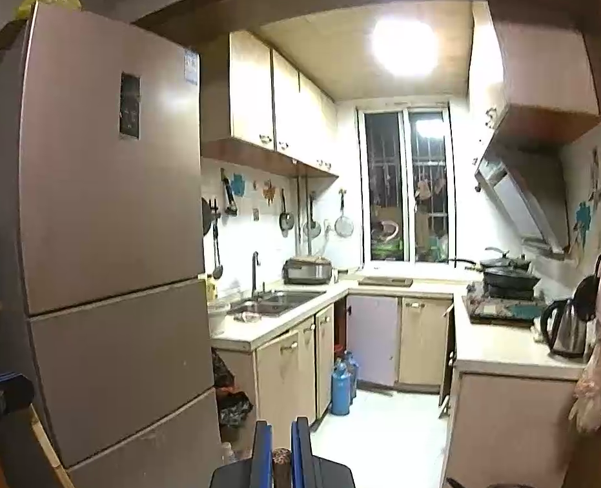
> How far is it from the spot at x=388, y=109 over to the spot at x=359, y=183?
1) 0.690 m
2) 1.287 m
1
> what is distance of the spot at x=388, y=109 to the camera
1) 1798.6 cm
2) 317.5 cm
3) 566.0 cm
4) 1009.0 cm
2
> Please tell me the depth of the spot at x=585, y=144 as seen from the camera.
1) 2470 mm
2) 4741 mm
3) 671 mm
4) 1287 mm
4
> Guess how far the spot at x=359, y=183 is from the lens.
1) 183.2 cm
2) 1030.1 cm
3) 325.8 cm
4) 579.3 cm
3
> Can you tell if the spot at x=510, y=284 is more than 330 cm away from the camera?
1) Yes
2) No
2
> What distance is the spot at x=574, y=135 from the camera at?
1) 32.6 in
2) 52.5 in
2
